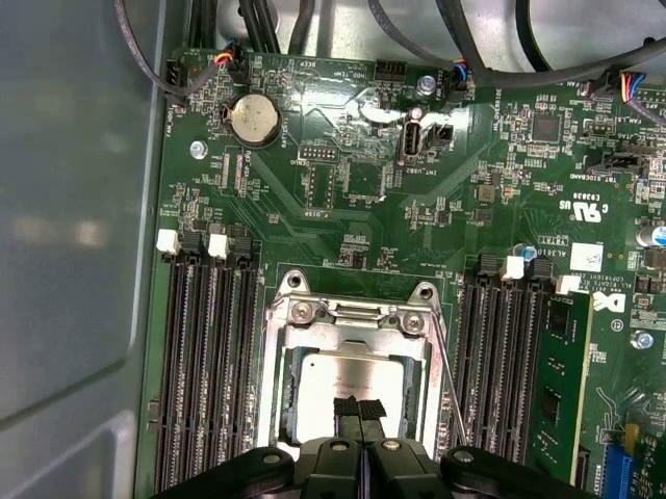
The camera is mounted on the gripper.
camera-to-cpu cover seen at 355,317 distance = 0.17 m
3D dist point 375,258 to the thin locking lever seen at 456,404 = 0.07 m
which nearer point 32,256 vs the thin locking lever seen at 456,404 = point 32,256
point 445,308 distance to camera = 0.17 m
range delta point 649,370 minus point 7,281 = 0.07 m
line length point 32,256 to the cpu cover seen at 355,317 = 0.11 m
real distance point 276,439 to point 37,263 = 0.11 m
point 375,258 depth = 0.18 m
